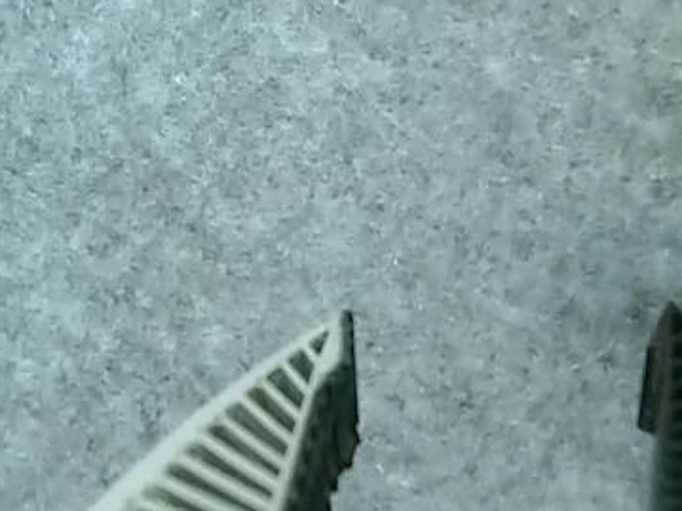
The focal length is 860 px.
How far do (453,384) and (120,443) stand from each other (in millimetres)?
84

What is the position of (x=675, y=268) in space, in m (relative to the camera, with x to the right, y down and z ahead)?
(0.075, 0.003, 0.185)

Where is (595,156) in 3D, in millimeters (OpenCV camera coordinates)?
(57, -22, 188)

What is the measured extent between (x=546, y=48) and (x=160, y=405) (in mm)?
126

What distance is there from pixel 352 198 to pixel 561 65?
0.057 metres

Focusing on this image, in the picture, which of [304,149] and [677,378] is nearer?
[677,378]

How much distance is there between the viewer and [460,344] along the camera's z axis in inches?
7.81

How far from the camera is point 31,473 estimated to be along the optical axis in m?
0.227

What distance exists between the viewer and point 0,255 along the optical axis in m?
0.226

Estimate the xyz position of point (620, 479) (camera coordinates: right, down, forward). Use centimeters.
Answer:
(6.3, 5.1, 19.1)

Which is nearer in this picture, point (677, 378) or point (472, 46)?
point (677, 378)

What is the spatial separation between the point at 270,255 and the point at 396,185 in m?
0.035

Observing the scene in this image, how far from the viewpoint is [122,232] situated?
0.218 m

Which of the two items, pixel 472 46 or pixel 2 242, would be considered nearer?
pixel 472 46

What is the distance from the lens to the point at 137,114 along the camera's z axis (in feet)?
0.706

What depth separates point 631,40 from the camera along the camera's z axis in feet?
0.607

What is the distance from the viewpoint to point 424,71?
0.197m

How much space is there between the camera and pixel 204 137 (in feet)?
0.693

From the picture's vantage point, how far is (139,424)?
0.219 meters

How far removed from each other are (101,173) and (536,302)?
0.110m

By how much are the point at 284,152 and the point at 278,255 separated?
0.025m

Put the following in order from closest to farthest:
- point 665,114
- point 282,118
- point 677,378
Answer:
point 677,378
point 665,114
point 282,118

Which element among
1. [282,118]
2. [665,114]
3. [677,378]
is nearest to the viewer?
[677,378]
